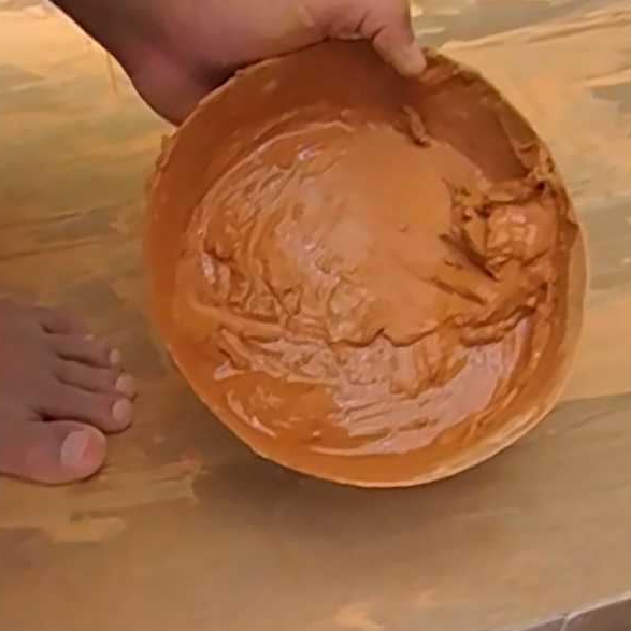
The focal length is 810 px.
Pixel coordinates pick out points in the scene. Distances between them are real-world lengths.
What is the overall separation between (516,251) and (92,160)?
1.148ft

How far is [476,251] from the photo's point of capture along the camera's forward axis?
0.356m

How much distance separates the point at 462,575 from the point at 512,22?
1.830ft

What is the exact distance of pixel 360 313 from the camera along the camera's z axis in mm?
366

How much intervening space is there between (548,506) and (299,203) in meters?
0.180

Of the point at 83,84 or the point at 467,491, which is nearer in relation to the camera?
the point at 467,491

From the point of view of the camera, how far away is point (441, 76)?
36.3 cm

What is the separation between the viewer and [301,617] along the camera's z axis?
0.328 meters

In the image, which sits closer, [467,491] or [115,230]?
[467,491]

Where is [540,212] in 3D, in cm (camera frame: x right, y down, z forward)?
(9.6, -4.4, 35.2)

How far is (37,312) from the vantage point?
0.437 metres

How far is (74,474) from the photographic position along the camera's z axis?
0.370 meters

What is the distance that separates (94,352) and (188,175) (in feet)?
0.382

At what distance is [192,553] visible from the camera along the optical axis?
1.154 feet

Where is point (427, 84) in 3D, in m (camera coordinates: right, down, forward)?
(0.050, -0.104, 0.372)

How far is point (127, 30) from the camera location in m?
0.354

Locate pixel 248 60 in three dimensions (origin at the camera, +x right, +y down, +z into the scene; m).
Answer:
(-0.028, -0.105, 0.342)

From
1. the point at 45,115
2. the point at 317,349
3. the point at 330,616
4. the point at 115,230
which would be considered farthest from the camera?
the point at 45,115

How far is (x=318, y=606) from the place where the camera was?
0.331m

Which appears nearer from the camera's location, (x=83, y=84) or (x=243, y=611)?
(x=243, y=611)

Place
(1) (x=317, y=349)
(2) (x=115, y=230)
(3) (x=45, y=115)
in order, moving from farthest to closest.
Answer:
(3) (x=45, y=115), (2) (x=115, y=230), (1) (x=317, y=349)

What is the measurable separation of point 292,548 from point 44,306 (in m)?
0.197

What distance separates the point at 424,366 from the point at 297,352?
0.057 m
